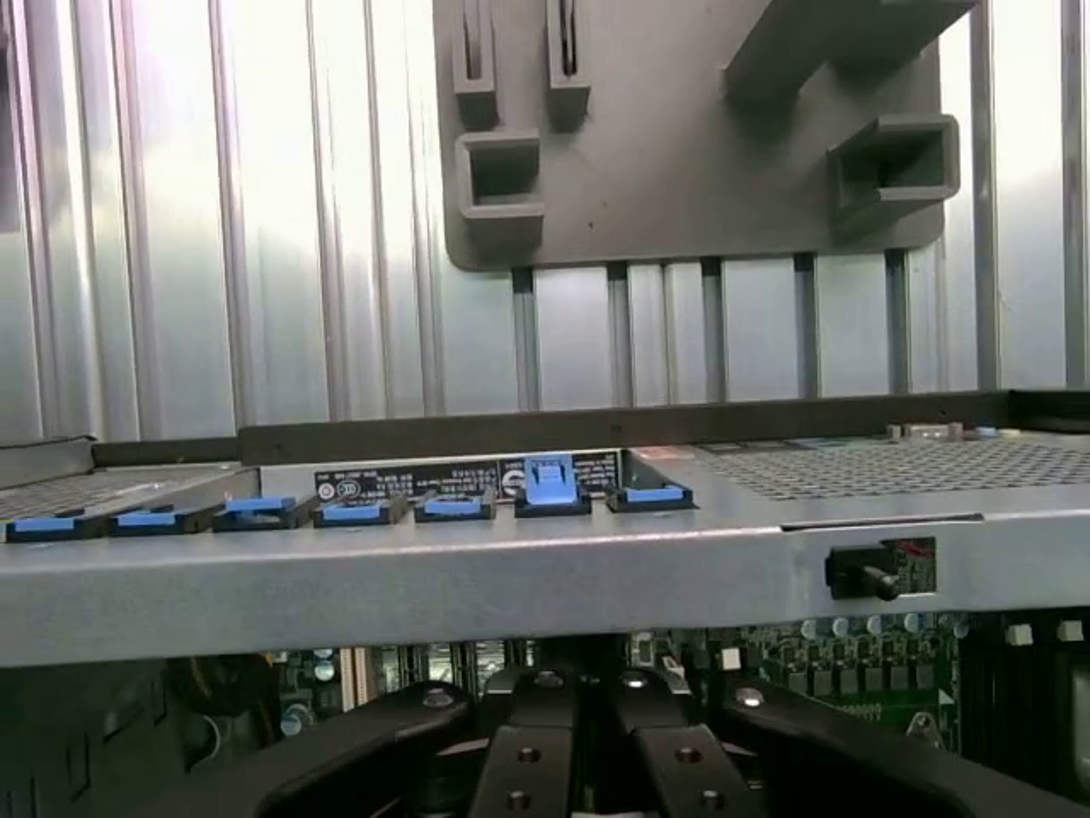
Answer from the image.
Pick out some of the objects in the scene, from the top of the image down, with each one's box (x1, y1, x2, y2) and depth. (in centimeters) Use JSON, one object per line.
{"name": "gray plastic tool holder", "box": [434, 0, 979, 269], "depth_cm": 27.2}
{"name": "blue and black latch", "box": [514, 455, 593, 518], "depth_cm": 14.2}
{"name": "metal server chassis", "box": [0, 474, 1090, 666], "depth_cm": 11.4}
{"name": "blue and black latch", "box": [606, 484, 697, 513], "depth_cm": 13.5}
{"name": "blue and black latch", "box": [414, 489, 496, 523], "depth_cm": 13.4}
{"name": "blue and black latch", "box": [213, 496, 320, 532], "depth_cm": 13.3}
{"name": "blue and black latch", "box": [312, 496, 409, 528], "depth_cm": 13.3}
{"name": "blue and black latch", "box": [107, 503, 225, 537], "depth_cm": 13.3}
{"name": "blue and black latch", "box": [5, 508, 106, 544], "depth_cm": 13.2}
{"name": "black plunger latch", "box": [826, 545, 899, 602], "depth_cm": 11.3}
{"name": "green circuit board", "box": [708, 615, 959, 752], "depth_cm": 26.4}

